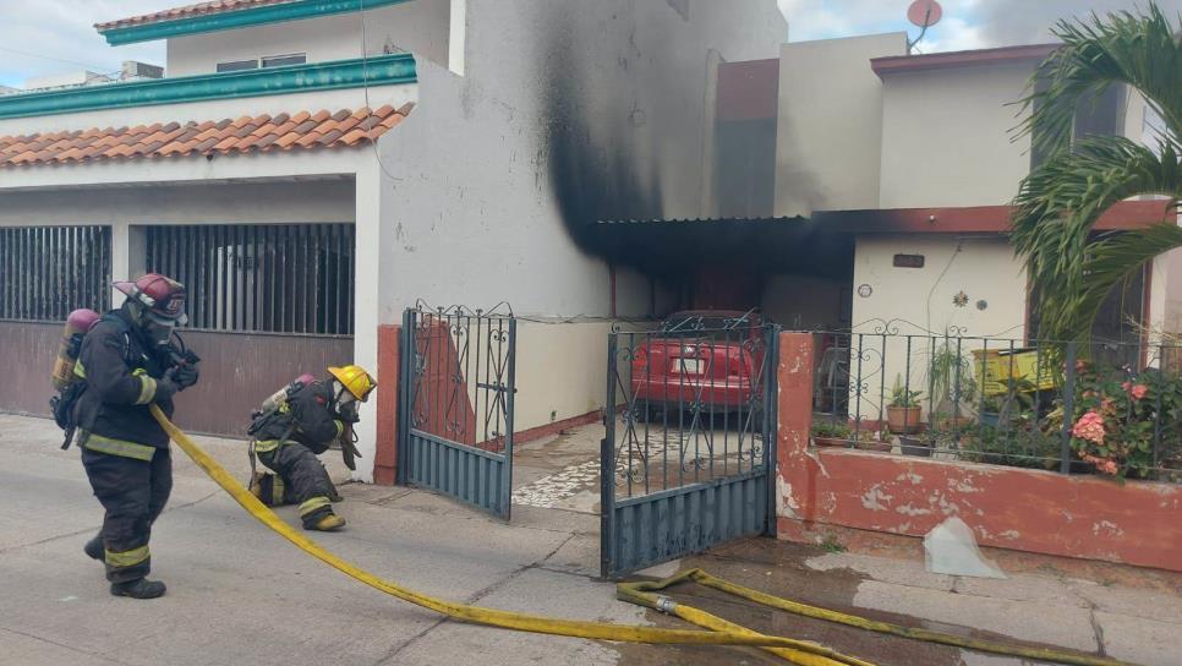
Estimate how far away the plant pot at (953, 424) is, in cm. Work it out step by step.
Opposite edges: (933, 420), (973, 421)
Actual size ≈ 27.2 cm
Size in pixels = sqrt((973 - 933)^2 + (421 - 420)^2) = 40 px
Focal length ≈ 860 px
Distance from the camera = focal length * actual size / size in pixels = 860 * 27.2 / 40 = 584.8 cm
